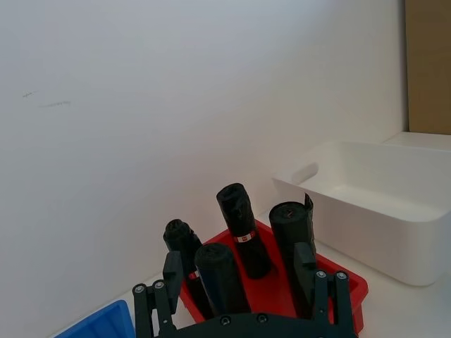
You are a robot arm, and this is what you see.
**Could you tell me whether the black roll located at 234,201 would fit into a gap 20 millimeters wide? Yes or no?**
No.

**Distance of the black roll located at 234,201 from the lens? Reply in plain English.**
In camera coordinates, the black roll located at 234,201 has a depth of 394 millimeters.

